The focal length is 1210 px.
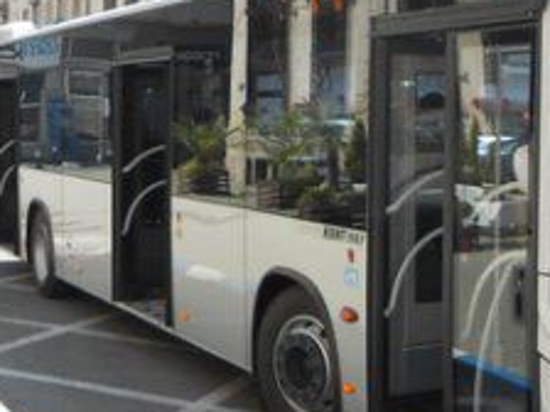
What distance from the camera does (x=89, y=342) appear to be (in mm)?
9541

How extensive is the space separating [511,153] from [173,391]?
3785mm

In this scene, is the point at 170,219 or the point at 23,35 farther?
the point at 23,35

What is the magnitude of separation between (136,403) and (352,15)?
9.88ft

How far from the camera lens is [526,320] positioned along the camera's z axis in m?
4.56

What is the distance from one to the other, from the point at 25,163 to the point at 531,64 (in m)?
8.19

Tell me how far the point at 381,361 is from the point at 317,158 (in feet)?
3.76

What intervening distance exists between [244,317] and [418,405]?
1.57 metres

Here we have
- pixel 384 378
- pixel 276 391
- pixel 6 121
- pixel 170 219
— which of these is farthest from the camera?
pixel 6 121

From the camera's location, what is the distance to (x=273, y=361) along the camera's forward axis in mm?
6724

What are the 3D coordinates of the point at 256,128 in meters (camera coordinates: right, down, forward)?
(-0.10, -0.44, 6.82)

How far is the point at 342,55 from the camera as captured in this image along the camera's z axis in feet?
19.5

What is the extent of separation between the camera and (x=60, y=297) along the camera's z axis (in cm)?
1158

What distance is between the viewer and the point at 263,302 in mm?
6898

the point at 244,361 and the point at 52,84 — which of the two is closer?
the point at 244,361

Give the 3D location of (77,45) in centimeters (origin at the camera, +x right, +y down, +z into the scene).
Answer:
(-163, -133, 1003)

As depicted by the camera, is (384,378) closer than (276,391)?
Yes

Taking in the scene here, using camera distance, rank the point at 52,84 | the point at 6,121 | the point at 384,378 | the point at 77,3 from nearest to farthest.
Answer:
the point at 384,378 < the point at 52,84 < the point at 6,121 < the point at 77,3

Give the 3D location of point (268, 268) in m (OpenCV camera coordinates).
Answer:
(-0.03, 0.35, 6.71)

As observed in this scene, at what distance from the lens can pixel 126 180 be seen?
9.20 m

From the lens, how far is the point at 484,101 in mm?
4913

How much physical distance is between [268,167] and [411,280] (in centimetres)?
142

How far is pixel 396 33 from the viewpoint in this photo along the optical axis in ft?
17.9
